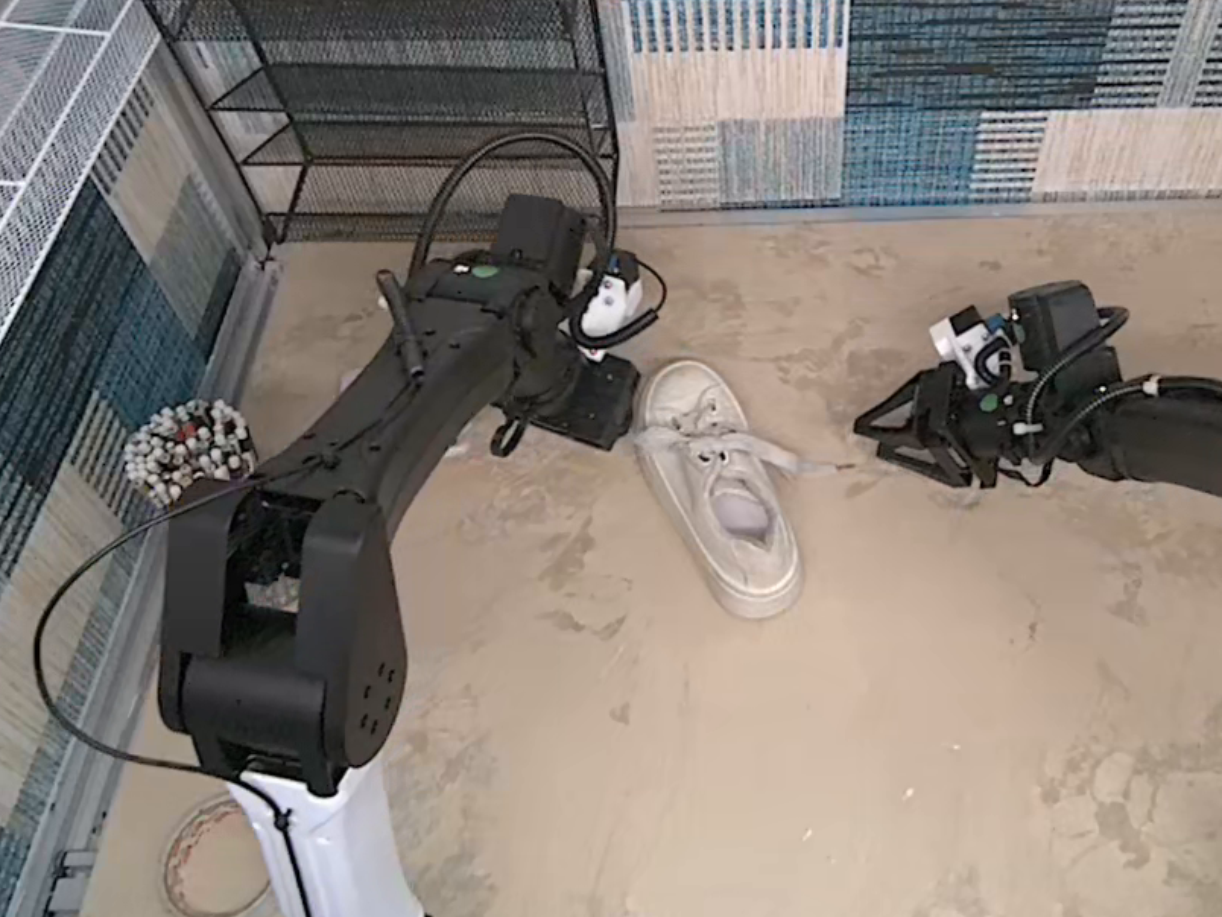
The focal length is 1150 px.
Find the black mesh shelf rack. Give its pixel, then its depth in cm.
(377, 72), 111.9 cm
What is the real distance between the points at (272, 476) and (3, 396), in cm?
47.8
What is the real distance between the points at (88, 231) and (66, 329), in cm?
9.1
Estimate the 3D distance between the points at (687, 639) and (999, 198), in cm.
60.3
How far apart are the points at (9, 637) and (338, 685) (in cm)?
52.6
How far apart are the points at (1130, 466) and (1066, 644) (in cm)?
23.2
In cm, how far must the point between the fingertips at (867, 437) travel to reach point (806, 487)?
8.0
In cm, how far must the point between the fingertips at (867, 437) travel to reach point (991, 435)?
12.6
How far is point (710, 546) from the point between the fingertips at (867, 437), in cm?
16.5
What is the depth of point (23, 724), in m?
0.87
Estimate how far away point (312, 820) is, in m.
0.55
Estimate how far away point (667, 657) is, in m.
0.93
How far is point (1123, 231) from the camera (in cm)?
121.6
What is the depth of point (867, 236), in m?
1.23
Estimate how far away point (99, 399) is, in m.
0.99
